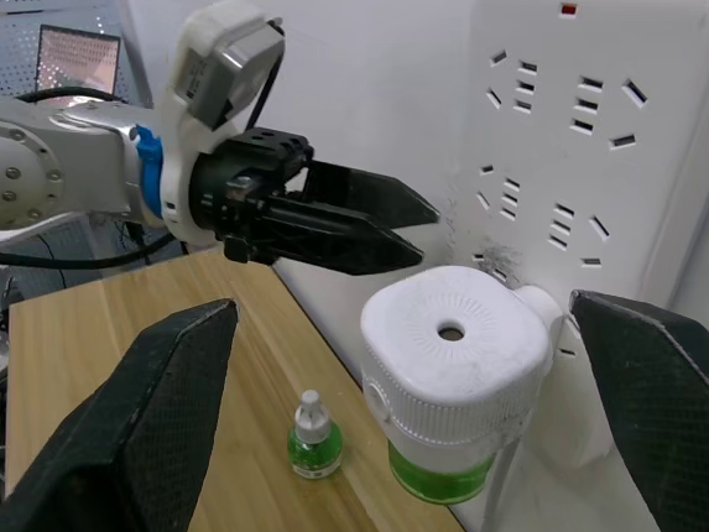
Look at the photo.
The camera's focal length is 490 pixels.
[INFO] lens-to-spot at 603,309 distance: 9.2 cm
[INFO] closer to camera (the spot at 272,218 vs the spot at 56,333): the spot at 272,218
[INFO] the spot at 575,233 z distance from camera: 14.9 cm
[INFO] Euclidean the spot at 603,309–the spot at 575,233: 6.4 cm
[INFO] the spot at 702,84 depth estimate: 10.8 cm
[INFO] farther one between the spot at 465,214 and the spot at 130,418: the spot at 465,214
